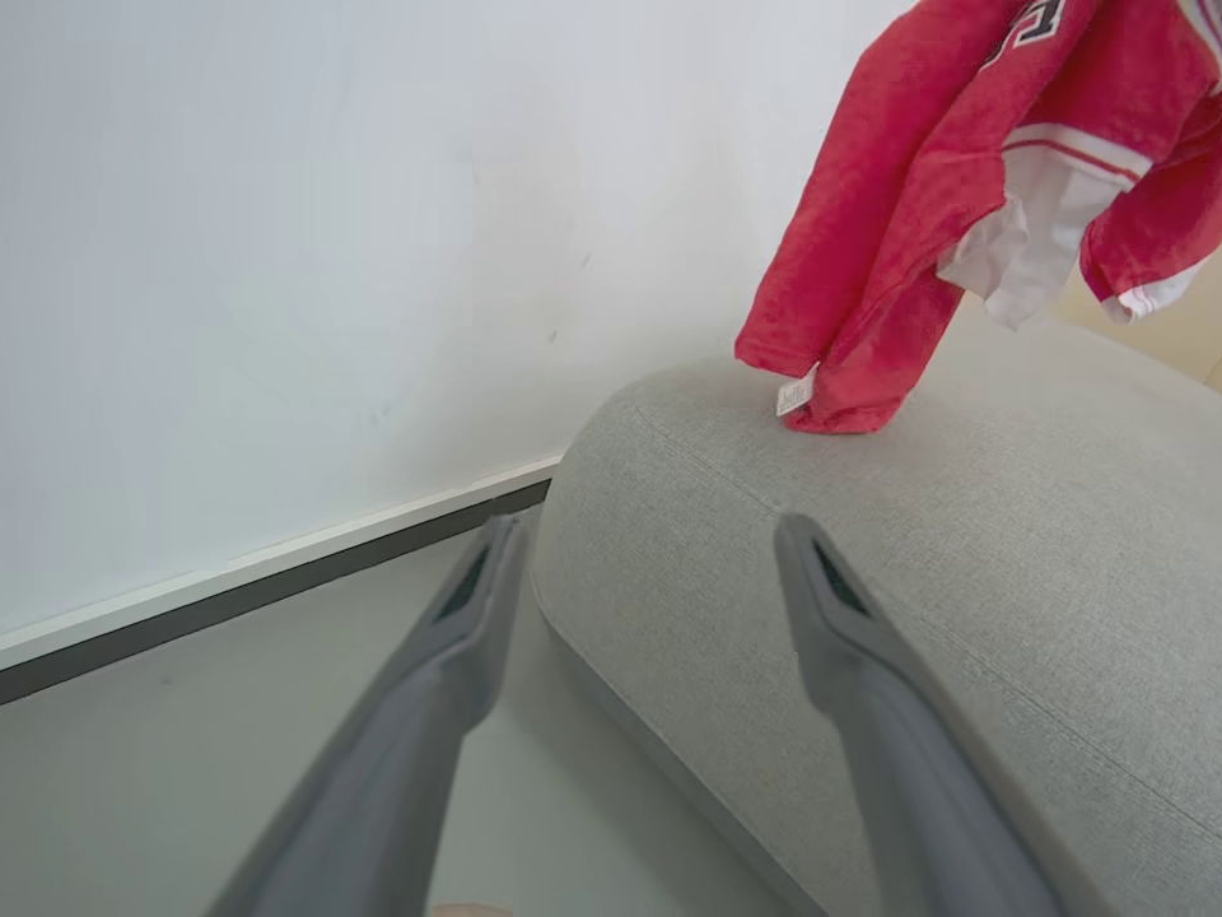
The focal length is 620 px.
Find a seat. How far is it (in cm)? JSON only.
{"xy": [1029, 573], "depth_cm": 38.4}
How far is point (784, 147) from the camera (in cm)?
81.6
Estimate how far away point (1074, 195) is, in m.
0.329
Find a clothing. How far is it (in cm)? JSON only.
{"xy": [941, 192], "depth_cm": 31.8}
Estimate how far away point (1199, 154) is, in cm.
31.7
